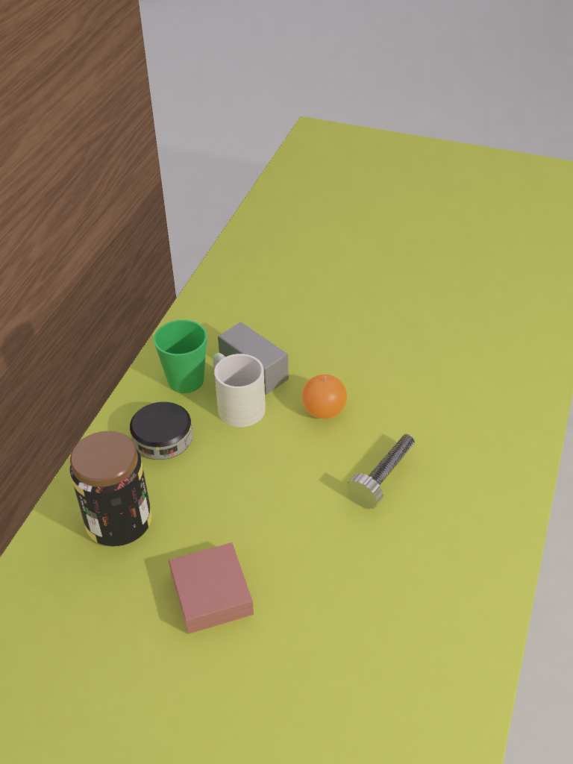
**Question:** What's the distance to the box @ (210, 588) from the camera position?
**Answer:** 1.09 m, roughly.

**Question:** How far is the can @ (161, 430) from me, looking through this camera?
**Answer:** Its depth is about 1.27 m.

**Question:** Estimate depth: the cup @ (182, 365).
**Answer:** 1.32 m from the camera.

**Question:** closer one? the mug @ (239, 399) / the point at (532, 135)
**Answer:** The mug @ (239, 399) is nearer the lens.

